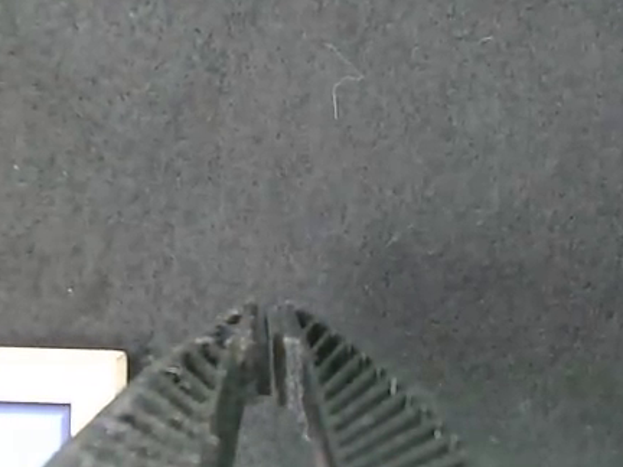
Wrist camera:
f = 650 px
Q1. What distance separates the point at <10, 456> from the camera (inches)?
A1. 6.0 in

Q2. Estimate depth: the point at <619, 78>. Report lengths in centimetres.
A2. 15.8 cm

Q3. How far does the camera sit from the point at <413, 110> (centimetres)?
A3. 15.8 cm

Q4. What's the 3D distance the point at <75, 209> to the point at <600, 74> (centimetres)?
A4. 13.1 cm

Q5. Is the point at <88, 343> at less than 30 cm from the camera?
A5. yes

